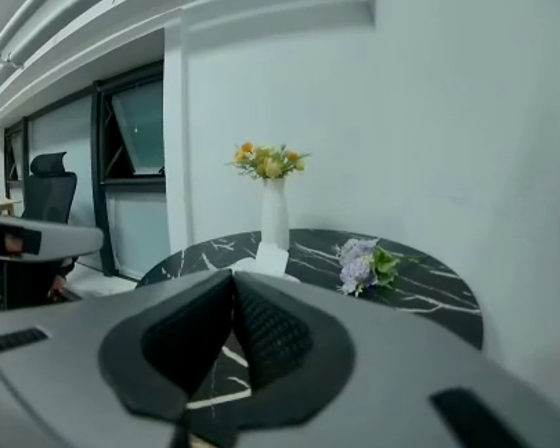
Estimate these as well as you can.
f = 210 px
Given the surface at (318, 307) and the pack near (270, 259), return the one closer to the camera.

The surface at (318, 307).

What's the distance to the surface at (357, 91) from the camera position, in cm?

75.8 cm.

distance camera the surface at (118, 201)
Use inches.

53.7 in.

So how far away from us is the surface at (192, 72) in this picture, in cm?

78.4 cm.

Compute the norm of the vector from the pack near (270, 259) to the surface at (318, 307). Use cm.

38.8 cm.

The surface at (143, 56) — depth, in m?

0.868 m.

